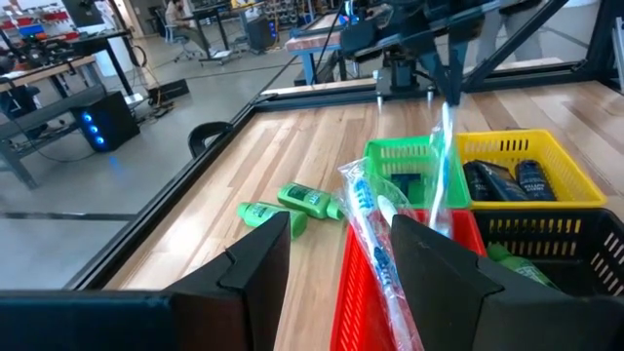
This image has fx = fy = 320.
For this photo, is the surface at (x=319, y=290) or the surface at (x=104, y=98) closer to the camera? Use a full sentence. Between the surface at (x=319, y=290) and the surface at (x=104, y=98), the one closer to the camera is the surface at (x=319, y=290).
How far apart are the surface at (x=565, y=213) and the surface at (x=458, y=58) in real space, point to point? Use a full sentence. Measured in 3D, the distance from the surface at (x=565, y=213) to the surface at (x=458, y=58) is 0.170 metres.
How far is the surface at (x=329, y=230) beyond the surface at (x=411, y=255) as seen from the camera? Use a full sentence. The surface at (x=329, y=230) is more remote from the camera than the surface at (x=411, y=255) by 0.303 metres.
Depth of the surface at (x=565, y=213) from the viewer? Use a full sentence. In camera coordinates, the surface at (x=565, y=213) has a depth of 0.279 metres.
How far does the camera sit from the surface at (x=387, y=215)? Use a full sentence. Relative to the camera, the surface at (x=387, y=215) sits at a depth of 0.296 metres.
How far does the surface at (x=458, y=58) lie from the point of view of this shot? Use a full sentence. The camera is separated from the surface at (x=458, y=58) by 0.296 metres.
